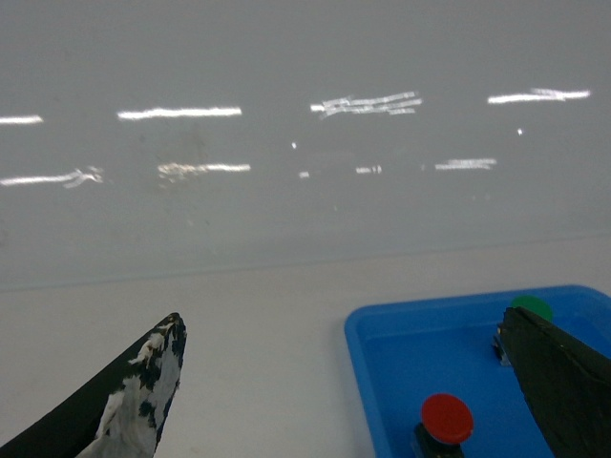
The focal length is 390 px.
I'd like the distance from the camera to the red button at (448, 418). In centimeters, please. 28.7 centimeters
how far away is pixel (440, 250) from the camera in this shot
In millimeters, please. 598 millimeters
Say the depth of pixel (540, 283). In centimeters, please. 52.9 centimeters
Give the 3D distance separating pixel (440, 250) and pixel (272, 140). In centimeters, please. 30.1 centimeters
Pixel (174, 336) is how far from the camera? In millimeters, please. 92 millimeters
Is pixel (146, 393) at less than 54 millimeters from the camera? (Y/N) N
